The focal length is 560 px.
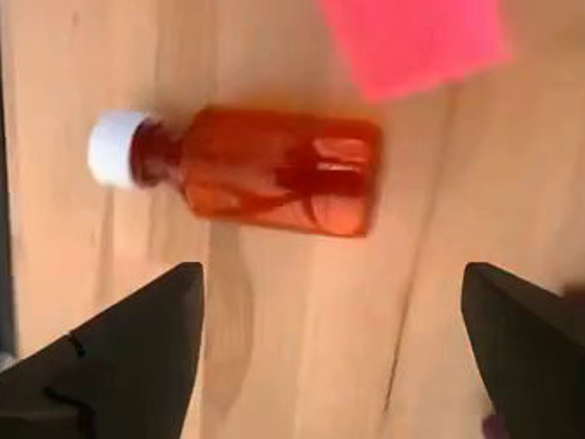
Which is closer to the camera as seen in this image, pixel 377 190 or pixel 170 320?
pixel 170 320

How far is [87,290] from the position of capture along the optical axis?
261mm

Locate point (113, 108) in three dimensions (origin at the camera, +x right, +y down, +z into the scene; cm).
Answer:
(-7.3, -4.6, 22.9)

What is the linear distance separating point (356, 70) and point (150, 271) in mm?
125

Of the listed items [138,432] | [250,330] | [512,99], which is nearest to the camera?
[138,432]

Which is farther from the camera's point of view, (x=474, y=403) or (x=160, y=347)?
(x=474, y=403)

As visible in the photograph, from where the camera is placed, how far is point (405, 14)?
19.2 centimetres

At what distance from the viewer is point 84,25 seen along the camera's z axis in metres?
0.22

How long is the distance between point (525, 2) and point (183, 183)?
134mm

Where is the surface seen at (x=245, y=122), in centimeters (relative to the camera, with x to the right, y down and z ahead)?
(-1.7, -3.6, 20.6)

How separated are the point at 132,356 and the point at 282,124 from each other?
0.472 feet

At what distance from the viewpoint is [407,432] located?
0.799ft

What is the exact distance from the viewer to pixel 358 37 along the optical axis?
199 mm

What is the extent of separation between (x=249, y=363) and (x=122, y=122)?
117 mm

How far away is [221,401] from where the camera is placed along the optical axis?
26.2 cm

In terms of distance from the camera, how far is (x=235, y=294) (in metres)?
0.24

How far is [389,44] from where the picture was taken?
19.7cm

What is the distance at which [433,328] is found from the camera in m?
0.23

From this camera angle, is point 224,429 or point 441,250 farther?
point 224,429

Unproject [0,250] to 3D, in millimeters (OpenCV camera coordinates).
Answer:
(-138, 15, 266)

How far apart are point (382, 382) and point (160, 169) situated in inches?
5.00

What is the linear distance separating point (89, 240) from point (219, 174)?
8.4 cm

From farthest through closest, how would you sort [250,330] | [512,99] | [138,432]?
[250,330]
[512,99]
[138,432]
